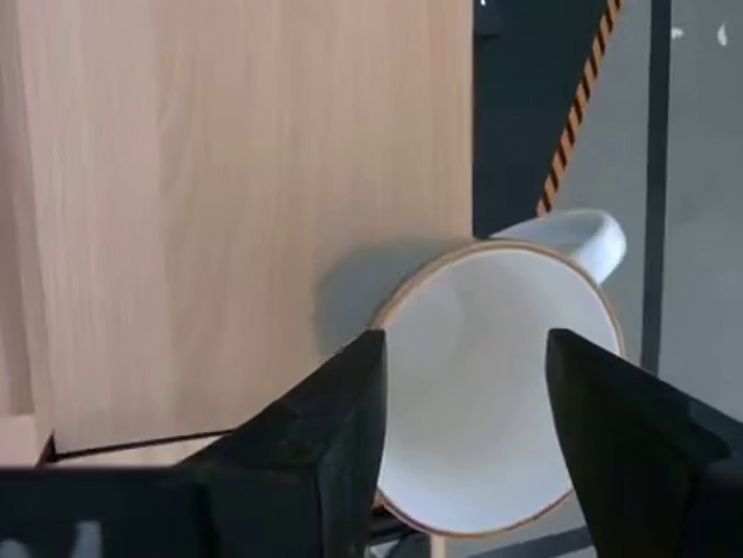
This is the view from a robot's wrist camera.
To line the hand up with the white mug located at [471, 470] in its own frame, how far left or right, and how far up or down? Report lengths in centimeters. 0.6 cm to the right, 7.5 cm down
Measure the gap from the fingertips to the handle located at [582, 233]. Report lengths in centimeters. 11.6 cm
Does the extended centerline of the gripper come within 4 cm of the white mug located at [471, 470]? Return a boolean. false
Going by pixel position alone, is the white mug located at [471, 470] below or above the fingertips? below
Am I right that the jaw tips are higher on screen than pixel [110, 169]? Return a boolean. false
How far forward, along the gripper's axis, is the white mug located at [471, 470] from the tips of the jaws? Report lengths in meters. 0.049 m
